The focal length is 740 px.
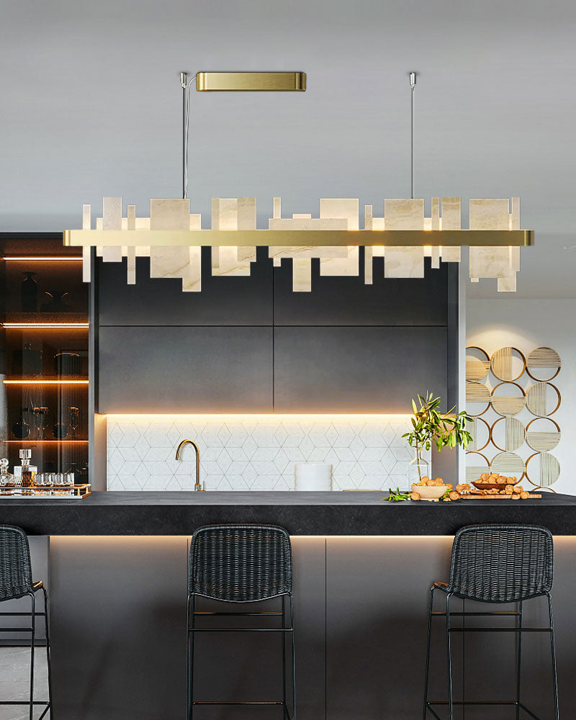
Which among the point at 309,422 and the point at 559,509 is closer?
the point at 559,509

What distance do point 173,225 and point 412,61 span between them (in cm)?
103

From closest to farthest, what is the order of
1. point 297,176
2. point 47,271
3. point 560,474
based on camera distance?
1. point 297,176
2. point 47,271
3. point 560,474

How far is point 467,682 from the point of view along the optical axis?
10.9 ft

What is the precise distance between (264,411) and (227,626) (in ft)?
6.66

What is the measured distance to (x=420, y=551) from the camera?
3.34 meters

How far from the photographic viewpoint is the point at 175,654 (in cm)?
332

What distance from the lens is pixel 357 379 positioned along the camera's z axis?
5.20 m

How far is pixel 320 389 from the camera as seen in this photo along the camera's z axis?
519 centimetres

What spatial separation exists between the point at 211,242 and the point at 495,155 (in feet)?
5.74

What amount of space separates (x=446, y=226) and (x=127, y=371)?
301cm

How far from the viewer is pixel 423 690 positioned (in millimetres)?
3316

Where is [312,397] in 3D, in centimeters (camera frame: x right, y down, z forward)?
(17, 26, 518)

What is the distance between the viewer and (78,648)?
131 inches

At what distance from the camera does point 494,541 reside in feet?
9.83

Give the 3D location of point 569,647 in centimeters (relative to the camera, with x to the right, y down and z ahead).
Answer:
(127, 130, 334)

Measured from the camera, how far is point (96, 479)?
16.8ft

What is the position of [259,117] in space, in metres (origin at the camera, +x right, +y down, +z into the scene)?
(-0.12, -1.03, 3.16)

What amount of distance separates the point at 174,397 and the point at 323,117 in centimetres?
257

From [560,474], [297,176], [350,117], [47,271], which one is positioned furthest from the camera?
[560,474]

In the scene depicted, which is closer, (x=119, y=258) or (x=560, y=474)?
(x=119, y=258)

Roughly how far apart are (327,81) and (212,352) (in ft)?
8.74

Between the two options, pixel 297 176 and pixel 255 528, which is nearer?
pixel 255 528
